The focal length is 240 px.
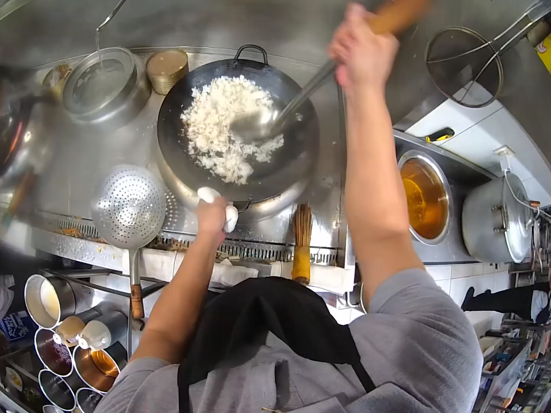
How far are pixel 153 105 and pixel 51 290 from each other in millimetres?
755

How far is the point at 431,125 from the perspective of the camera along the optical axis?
65.0 cm

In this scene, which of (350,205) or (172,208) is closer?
(350,205)

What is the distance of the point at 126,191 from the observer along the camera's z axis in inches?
24.97

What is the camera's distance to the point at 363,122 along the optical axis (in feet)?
0.911

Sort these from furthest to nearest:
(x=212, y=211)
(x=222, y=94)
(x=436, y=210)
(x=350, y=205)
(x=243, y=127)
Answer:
1. (x=436, y=210)
2. (x=222, y=94)
3. (x=243, y=127)
4. (x=212, y=211)
5. (x=350, y=205)

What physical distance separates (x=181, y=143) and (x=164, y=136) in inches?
2.30

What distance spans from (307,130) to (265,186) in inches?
8.17

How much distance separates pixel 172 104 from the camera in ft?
1.906

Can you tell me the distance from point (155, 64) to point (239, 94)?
0.379 metres

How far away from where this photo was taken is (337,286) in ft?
2.405

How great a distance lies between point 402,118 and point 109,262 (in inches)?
39.28

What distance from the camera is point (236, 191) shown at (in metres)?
0.645

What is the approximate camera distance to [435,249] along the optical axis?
0.813 metres

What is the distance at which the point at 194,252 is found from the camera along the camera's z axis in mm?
411

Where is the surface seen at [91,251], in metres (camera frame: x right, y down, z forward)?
(-0.580, 0.143, 0.584)

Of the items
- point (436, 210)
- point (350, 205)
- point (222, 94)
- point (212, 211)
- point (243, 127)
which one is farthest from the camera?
point (436, 210)

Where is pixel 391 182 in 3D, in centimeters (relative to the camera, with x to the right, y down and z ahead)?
(15.8, -3.3, 29.7)

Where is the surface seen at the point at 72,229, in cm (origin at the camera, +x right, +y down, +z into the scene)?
(-72.6, 8.1, 62.8)

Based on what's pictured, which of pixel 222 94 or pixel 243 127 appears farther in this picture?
pixel 222 94

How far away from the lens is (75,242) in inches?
22.69

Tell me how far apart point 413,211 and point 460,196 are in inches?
18.62
